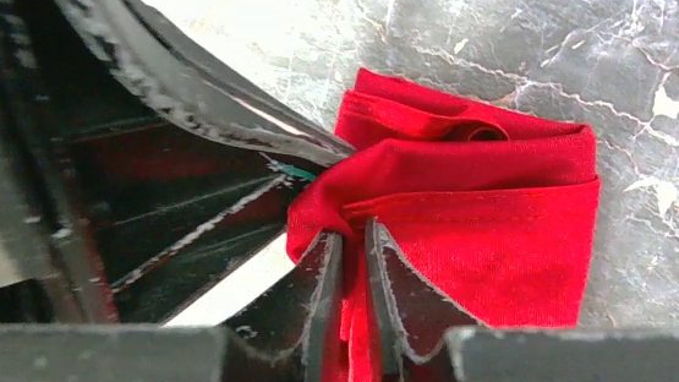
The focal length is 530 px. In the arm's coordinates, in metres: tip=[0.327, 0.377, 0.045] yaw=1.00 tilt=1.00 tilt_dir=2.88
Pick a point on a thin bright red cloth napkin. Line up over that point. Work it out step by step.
Thin bright red cloth napkin: at (471, 173)
Where the gripper would land: (353, 233)
Error right in the picture ≈ 0.031 m
Error up in the picture ≈ 0.016 m
Picture right, in the arm's axes = (cos(yaw), sin(yaw)) = (cos(1.00), sin(1.00)) = (0.540, 0.841)
Picture up, in the arm's axes = (-sin(yaw), cos(yaw)) = (-0.841, 0.540)
Move = error right · picture right + error up · picture up = 0.031 · (0.540, 0.841) + 0.016 · (-0.841, 0.540) = (0.003, 0.035) m
New position = tip + move = (0.327, 0.377) + (0.003, 0.035) = (0.330, 0.412) m
Distance to move = √(0.003² + 0.035²) = 0.035 m
Lined up before moving (within 0.02 m)? 0.035 ≥ 0.02, so no
